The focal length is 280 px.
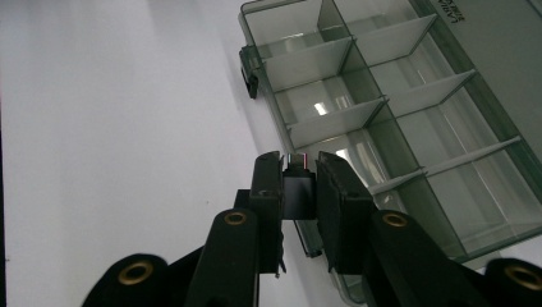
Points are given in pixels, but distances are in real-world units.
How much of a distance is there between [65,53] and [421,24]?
0.917ft

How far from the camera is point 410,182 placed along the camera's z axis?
0.17 metres

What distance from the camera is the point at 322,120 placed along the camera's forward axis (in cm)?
16.8

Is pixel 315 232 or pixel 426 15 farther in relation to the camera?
pixel 426 15

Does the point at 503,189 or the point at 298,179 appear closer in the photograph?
the point at 298,179

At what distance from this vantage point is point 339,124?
0.602 feet

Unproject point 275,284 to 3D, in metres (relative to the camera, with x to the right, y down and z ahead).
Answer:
(0.003, 0.082, 0.172)

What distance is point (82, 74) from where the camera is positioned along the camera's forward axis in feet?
0.73

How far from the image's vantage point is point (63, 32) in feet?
0.78

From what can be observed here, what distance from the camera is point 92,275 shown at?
174 mm

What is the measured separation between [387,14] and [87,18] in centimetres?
26.6

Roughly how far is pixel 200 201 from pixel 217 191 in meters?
0.01

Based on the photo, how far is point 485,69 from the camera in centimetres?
22.2

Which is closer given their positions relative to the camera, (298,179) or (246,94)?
(298,179)

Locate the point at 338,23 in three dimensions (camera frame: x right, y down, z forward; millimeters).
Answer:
(48, -92, 197)

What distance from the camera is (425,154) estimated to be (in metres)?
0.20

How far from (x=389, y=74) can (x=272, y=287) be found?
18.1cm

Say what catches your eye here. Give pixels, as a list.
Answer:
- box (396, 115)
